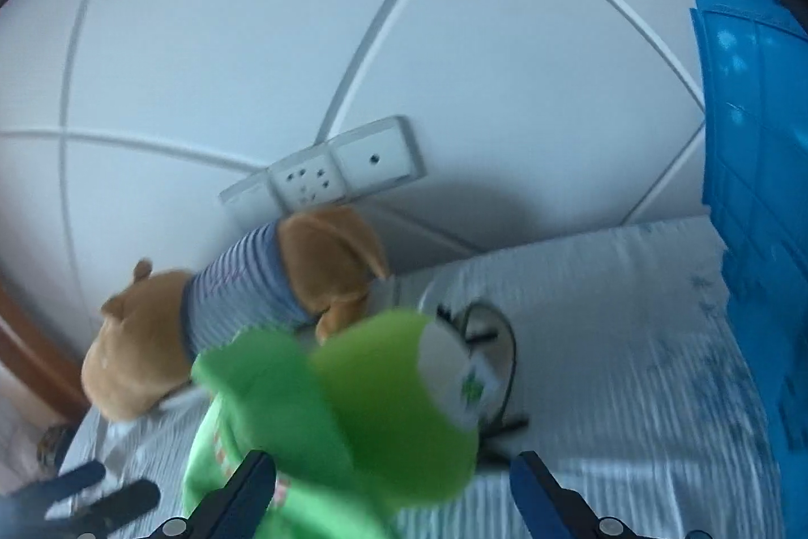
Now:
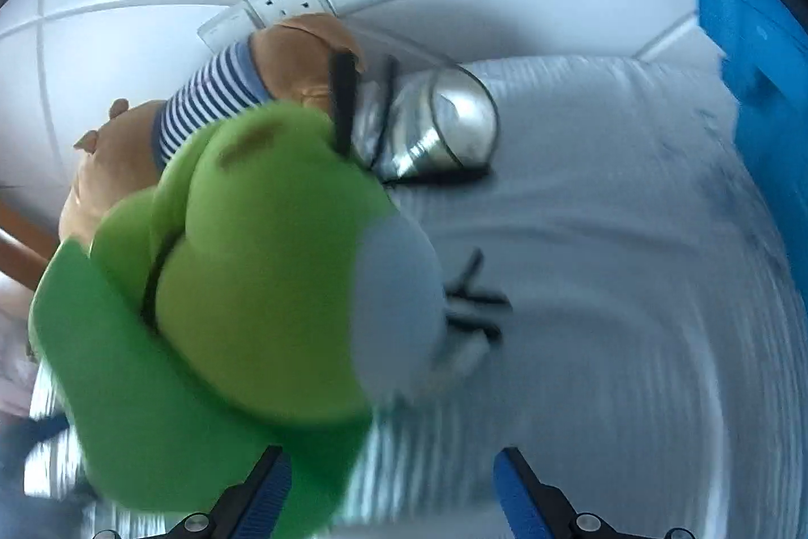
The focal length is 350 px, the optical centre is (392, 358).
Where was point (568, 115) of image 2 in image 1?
[577, 327]
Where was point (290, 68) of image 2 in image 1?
[317, 274]
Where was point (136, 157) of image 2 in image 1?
[166, 337]
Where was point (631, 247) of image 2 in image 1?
[626, 477]
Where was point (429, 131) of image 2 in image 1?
hidden
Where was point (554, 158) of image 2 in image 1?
[565, 388]
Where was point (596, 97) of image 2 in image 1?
[602, 295]
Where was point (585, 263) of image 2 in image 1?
[587, 500]
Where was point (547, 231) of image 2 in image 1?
[557, 472]
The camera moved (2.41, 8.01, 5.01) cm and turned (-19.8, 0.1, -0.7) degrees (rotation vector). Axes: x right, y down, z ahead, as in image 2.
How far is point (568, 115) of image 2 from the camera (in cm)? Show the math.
In image 1: (577, 327)
Lens distortion: too large to triangulate
Depth ≈ 21.1 cm
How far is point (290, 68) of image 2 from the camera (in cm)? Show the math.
In image 1: (317, 274)
Lens distortion: too large to triangulate
Depth ≈ 22.6 cm
